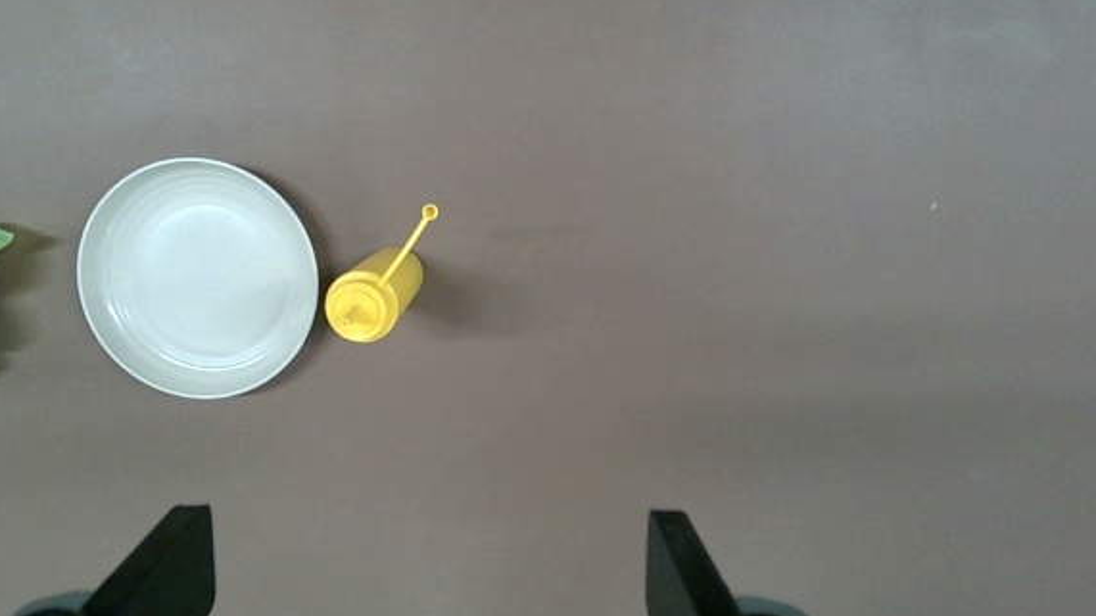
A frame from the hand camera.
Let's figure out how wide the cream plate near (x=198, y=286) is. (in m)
0.197 m
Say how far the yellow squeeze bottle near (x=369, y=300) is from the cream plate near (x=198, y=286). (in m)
0.224 m
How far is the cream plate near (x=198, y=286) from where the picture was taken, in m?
0.616 m
